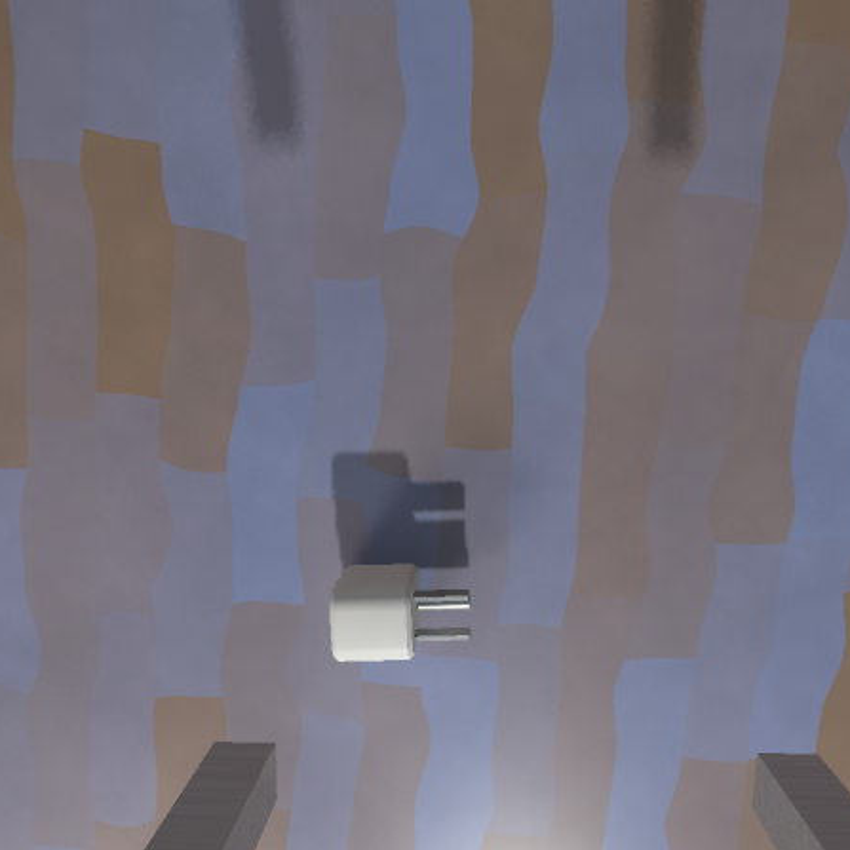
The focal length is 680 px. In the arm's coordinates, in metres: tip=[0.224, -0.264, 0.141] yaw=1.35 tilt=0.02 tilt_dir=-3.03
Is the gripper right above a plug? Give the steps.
Plug: pixel (386, 613)
Spot straight below the gripper: (499, 594)
Error right in the picture ≈ -0.035 m
Error up in the picture ≈ 0.004 m
Picture right, in the arm's axes = (cos(yaw), sin(yaw)) = (cos(1.35), sin(1.35)) = (0.219, 0.976)
Picture up, in the arm's axes = (-sin(yaw), cos(yaw)) = (-0.976, 0.219)
Move = error right × picture right + error up × picture up = -0.035 × (0.219, 0.976) + 0.004 × (-0.976, 0.219) = (-0.012, -0.033) m
New position = tip + move = (0.224, -0.264) + (-0.012, -0.033) = (0.212, -0.297) m
Length of the move = √((-0.012)² + (-0.033)²) = 0.035 m
Lined up (within 0.02 m)? 0.035 ≥ 0.02, so no
